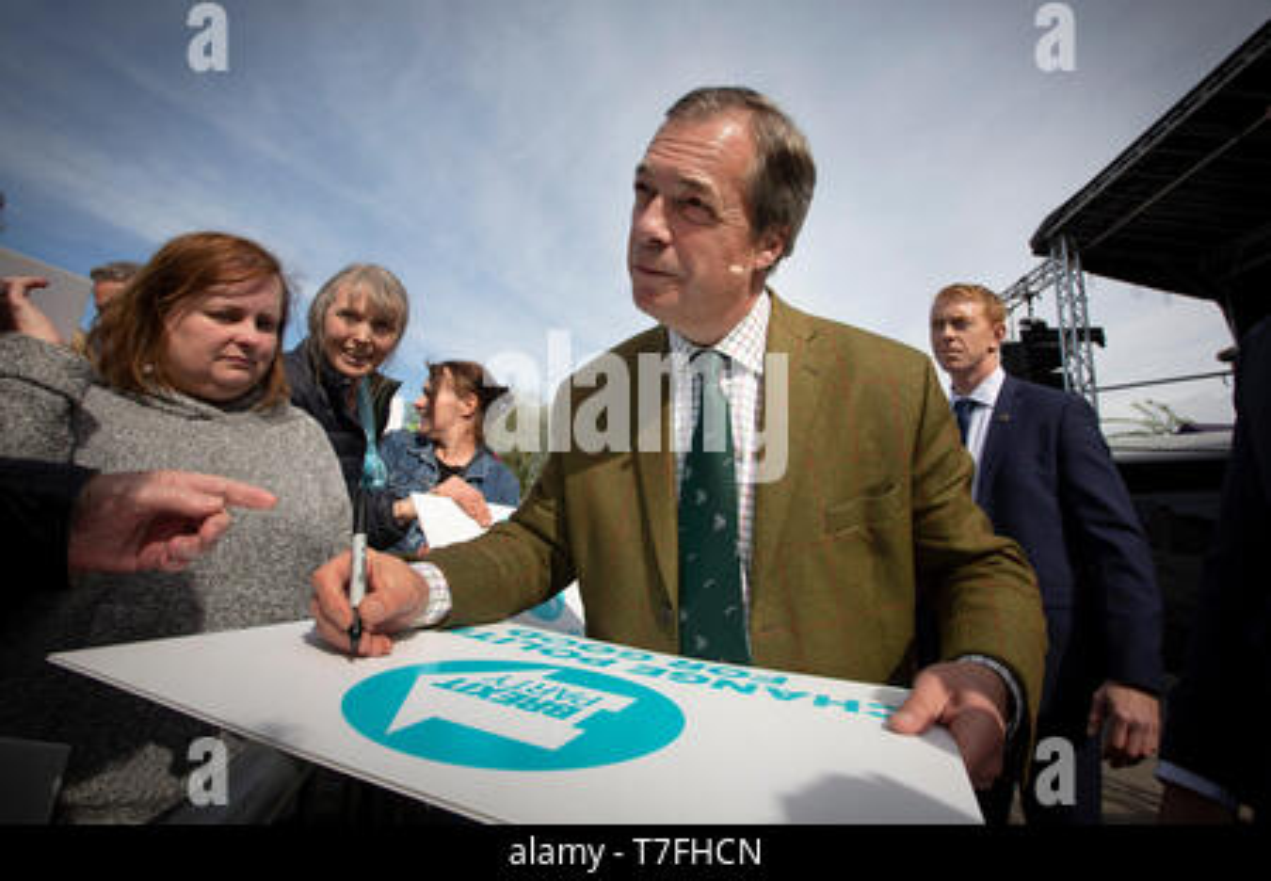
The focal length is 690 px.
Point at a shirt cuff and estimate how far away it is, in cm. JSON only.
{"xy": [1009, 687], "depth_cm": 55.5}
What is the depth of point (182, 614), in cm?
79.3
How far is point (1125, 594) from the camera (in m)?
1.067
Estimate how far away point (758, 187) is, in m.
0.824
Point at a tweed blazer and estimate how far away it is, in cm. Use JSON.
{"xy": [809, 518], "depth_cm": 70.0}
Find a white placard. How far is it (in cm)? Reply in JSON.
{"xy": [560, 724], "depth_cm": 47.6}
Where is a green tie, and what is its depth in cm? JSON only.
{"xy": [710, 532], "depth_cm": 71.2}
